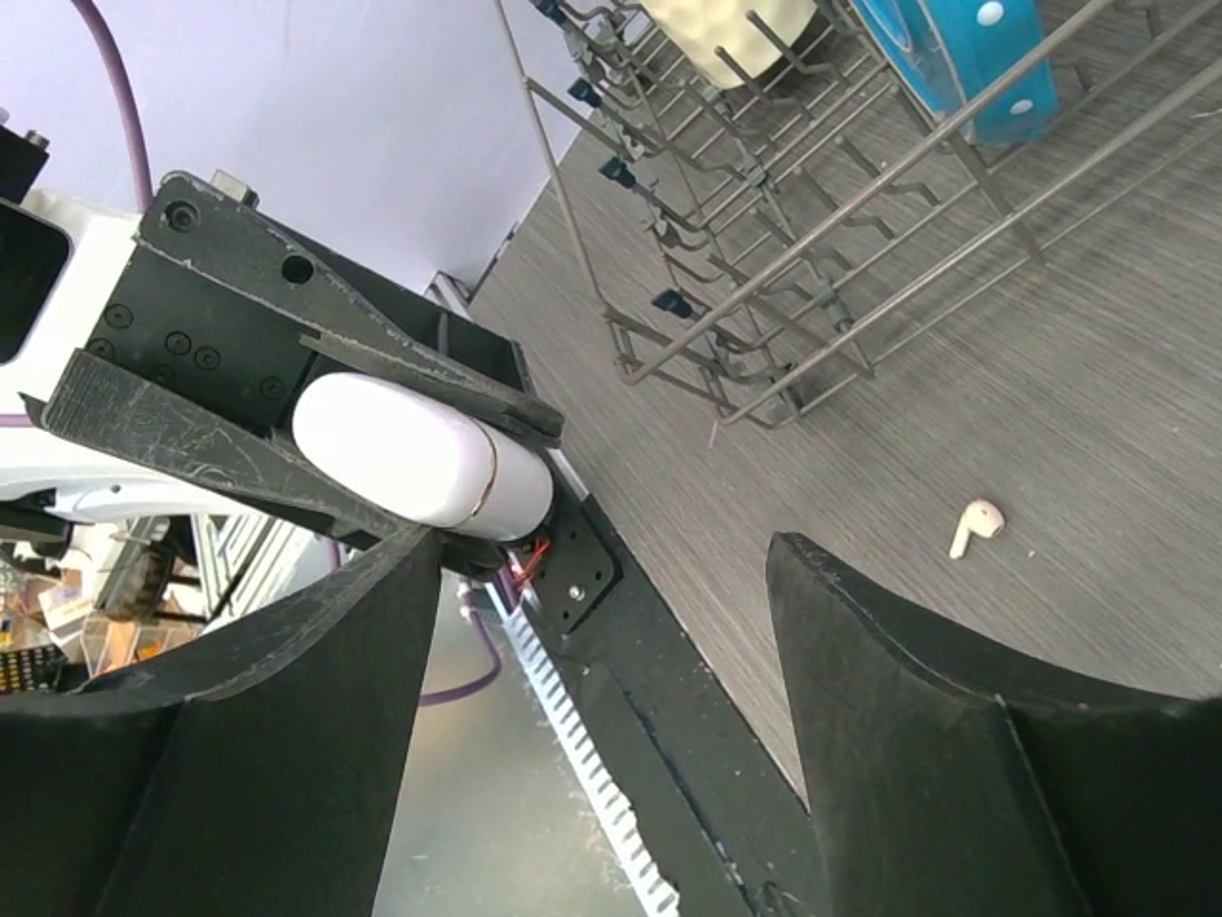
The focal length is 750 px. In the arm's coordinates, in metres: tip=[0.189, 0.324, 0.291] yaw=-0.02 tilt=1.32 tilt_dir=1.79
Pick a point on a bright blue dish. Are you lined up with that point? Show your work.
Bright blue dish: pixel (986, 37)
Where the gripper would land, going straight down: (1008, 651)
Error right in the image ≈ 0.068 m (as if seen from straight overhead; perspective puts the point's pixel left of the landing spot)
Error up in the image ≈ 0.178 m
Image right, in the arm's axes = (cos(yaw), sin(yaw)) = (cos(-0.02), sin(-0.02)) = (1.000, -0.020)
Image up, in the arm's axes = (-sin(yaw), cos(yaw)) = (0.020, 1.000)
Move = error right × image right + error up × image up = 0.068 × (1.000, -0.020) + 0.178 × (0.020, 1.000) = (0.072, 0.177) m
New position = tip + move = (0.189, 0.324) + (0.072, 0.177) = (0.261, 0.501) m
Length of the move = √(0.072² + 0.177²) = 0.191 m
Lined up (within 0.02 m)? 0.191 ≥ 0.02, so no
